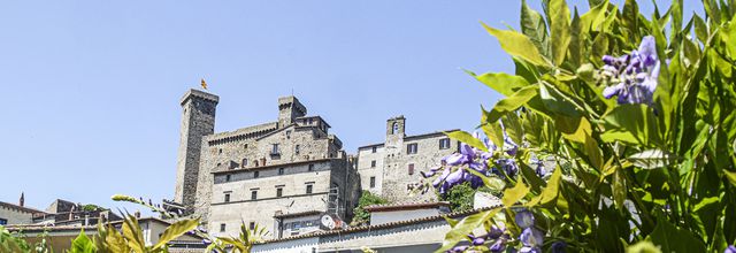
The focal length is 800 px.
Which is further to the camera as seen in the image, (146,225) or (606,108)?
(146,225)

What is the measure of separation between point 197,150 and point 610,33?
79047mm

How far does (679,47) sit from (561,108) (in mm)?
303

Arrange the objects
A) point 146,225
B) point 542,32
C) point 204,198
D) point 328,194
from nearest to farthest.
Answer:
point 542,32 → point 146,225 → point 328,194 → point 204,198

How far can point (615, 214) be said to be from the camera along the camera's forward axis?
6.95 ft

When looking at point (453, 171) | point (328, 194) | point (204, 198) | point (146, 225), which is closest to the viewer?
point (453, 171)

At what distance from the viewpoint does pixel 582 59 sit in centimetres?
188

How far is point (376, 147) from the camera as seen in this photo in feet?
218

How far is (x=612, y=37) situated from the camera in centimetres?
232

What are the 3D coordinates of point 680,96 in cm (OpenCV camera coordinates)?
(72, -7, 184)

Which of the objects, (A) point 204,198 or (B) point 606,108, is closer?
(B) point 606,108

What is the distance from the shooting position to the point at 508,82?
2.13m

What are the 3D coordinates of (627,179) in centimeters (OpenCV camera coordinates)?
(65, 13, 201)

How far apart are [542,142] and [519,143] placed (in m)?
0.07

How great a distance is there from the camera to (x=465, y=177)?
8.46 ft

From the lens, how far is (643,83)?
1761 mm

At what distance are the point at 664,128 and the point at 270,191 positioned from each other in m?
59.1

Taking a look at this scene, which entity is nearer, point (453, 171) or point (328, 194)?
point (453, 171)

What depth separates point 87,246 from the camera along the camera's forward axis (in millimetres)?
2314

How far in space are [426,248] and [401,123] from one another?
151 ft

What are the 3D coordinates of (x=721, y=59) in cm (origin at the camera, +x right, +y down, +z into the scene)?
(93, -18, 210)

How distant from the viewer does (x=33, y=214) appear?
6397 cm

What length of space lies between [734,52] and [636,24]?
347 mm
